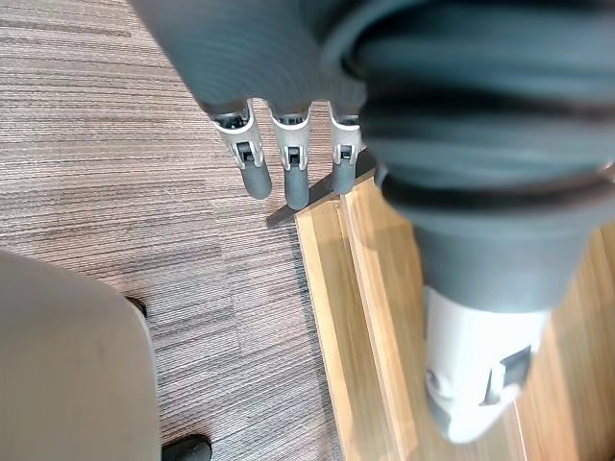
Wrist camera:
For this image, determine the depth of the carpet @ column 144, row 144. Give it in m. Just the number. -> 0.513
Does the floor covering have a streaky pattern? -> Yes, it has thin light and dark streaks.
Depth estimate for pixel column 274, row 342, please. Give it in m. Just the number. -> 0.580
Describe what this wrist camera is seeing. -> A robot hand with grey and white fingers hangs over a floor covered in streaky grey-brown carpet. Below and to the right of the hand is a light wooden piece with long boards, and a smooth grey object with rounded corners fills the lower left. Part of the hand is very close to the camera and blurred.
How far from pixel column 582, row 339 is the carpet @ column 144, row 144? Give it in m. Just the number. -> 0.649
